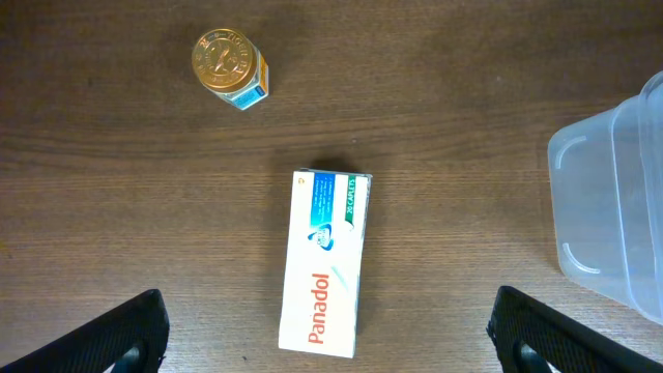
**Which vertical line of a 3x3 composition grid lies farther from the gold lid: left or right?**
right

**Viewed in portrait after a clockwise quarter-turn, does the gold lid lie toward the bottom or top?**
top

